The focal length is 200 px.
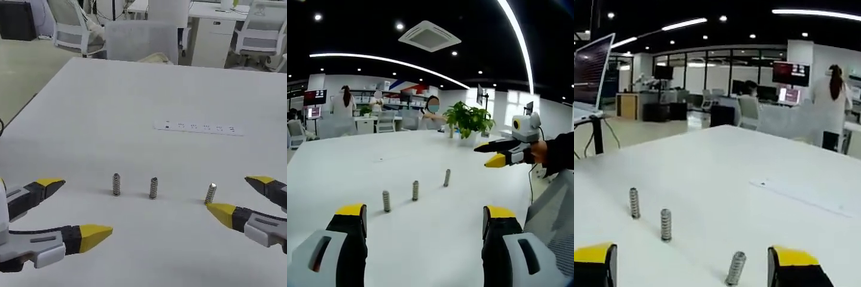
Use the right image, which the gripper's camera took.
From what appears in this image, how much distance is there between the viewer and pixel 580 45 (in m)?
4.543

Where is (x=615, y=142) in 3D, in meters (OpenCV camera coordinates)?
(-1.882, -0.051, 3.436)

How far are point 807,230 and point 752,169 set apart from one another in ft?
0.965

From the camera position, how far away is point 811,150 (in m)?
0.899

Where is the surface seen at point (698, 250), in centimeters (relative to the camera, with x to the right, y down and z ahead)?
(-2.4, 15.8, 27.0)

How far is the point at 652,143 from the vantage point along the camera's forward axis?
2.546 ft

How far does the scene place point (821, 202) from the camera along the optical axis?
44.2 centimetres

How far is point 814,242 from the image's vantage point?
303 millimetres

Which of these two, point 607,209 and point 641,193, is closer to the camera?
point 607,209

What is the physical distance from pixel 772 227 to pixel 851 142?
2680mm

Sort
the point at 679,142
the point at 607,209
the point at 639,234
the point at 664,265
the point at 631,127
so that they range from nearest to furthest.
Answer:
the point at 664,265 → the point at 639,234 → the point at 607,209 → the point at 679,142 → the point at 631,127

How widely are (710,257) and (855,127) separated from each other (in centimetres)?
315.3

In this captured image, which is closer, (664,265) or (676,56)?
(664,265)

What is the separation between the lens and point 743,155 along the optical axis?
0.724m

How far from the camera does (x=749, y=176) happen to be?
0.553 m

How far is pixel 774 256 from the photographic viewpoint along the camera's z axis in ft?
0.377

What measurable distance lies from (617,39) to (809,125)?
5.742 meters

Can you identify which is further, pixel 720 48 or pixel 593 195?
pixel 720 48

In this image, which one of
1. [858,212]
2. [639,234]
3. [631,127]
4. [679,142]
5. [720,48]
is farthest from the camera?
[720,48]

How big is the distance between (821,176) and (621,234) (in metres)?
0.590

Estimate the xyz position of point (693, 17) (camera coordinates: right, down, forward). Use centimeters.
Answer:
(-47.4, -317.9, 442.2)

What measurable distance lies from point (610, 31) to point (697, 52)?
8.746ft

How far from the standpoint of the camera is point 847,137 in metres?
2.438
